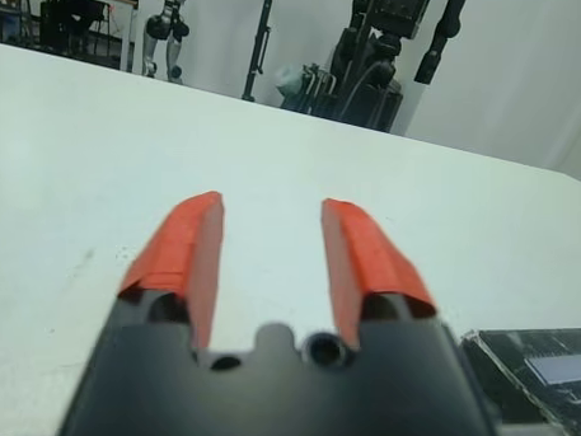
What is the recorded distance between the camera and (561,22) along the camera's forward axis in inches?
108.82

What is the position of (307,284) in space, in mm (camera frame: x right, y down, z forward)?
(10, 42, 242)

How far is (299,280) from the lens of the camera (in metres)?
0.24

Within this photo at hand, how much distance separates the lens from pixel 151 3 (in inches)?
110.20

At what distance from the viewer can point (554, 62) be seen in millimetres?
2876

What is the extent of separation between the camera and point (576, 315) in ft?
0.93

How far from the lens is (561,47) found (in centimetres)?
283.5

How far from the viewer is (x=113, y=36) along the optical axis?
3.16m

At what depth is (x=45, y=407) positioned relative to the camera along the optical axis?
127mm

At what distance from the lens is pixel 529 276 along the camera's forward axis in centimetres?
33.6
